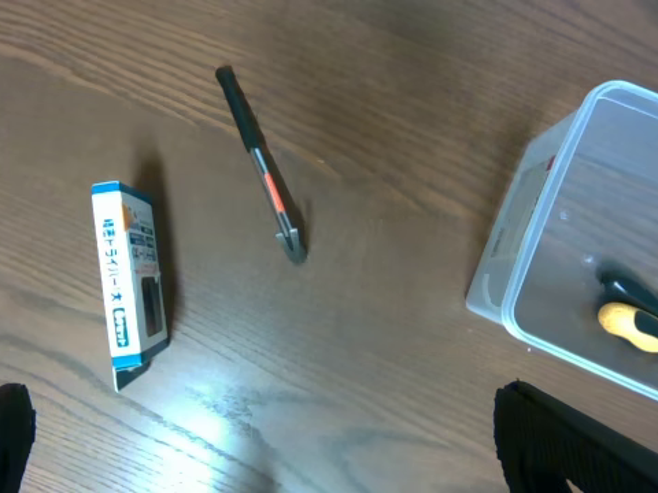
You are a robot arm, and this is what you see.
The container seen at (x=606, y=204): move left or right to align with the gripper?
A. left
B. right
A.

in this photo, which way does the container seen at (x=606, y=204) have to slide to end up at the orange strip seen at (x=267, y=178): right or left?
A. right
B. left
B.

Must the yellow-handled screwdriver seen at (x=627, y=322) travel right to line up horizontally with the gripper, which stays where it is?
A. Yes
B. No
B.

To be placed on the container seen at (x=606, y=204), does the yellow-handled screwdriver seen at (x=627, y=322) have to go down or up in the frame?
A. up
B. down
A.

